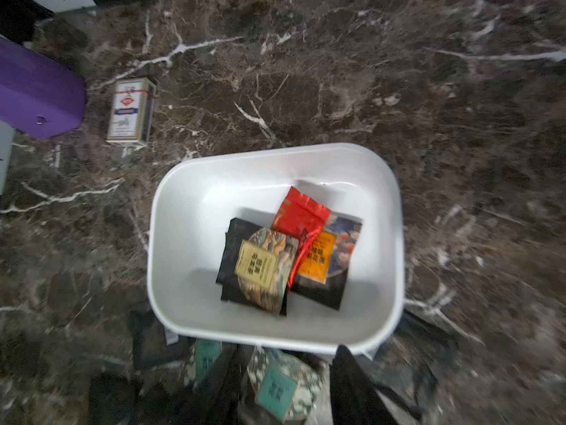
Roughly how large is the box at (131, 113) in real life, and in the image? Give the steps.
Physical size ~ 9.2 cm
Edge pixels: (126, 146), (137, 78)
Size in pixels = sqrt((137 - 126)**2 + (146 - 78)**2) = 69 px
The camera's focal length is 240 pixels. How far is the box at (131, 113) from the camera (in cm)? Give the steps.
Distance = focal length * physical size / size in pixels = 240 * 9.2 / 69 = 32.0 cm
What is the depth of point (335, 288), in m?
0.242
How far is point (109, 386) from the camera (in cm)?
31.6
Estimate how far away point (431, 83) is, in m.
0.250
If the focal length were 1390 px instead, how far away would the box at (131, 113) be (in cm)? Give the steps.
Distance = focal length * physical size / size in pixels = 1390 * 9.2 / 69 = 185.3 cm
